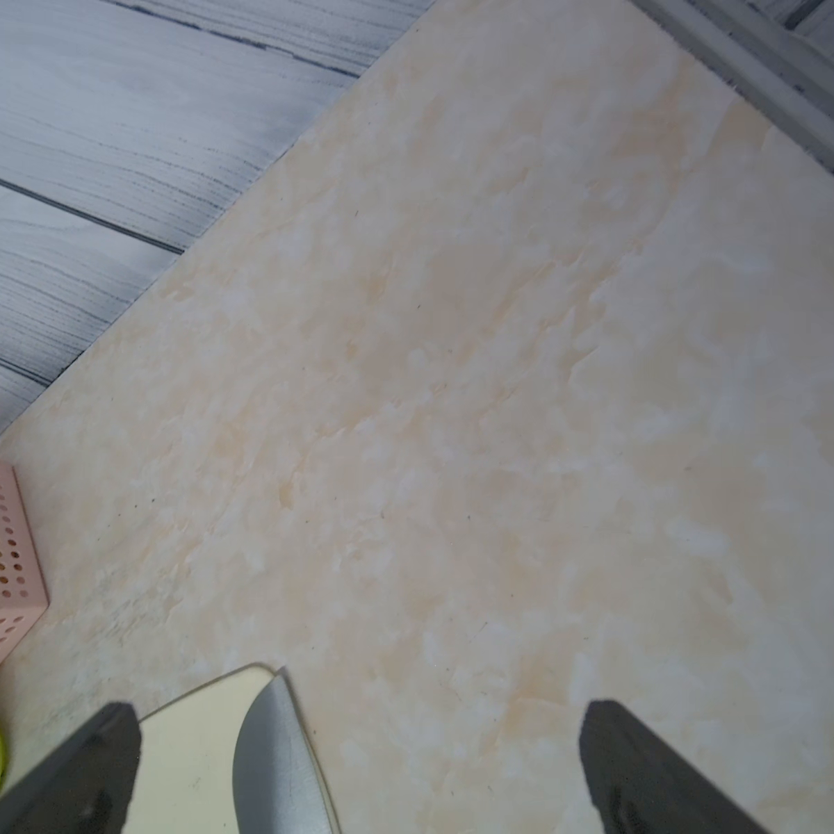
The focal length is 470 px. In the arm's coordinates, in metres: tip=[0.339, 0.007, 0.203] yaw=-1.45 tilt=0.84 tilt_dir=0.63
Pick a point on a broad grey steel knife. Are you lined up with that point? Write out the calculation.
Broad grey steel knife: pixel (276, 777)
Where the gripper would land, going straight down: (527, 609)
Error right in the picture ~ -0.165 m
Error up in the picture ~ -0.106 m
Picture right, in the arm's axes = (cos(yaw), sin(yaw)) = (cos(-1.45), sin(-1.45)) = (0.121, -0.993)
Picture up, in the arm's axes = (-sin(yaw), cos(yaw)) = (0.993, 0.121)
Move = error right * picture right + error up * picture up = -0.165 * (0.121, -0.993) + (-0.106) * (0.993, 0.121) = (-0.125, 0.151) m
Goal = tip + move = (0.339, 0.007) + (-0.125, 0.151) = (0.214, 0.158) m
Distance to move = sqrt((-0.125)**2 + 0.151**2) = 0.196 m
Lined up (within 0.02 m)? 0.196 >= 0.02, so no
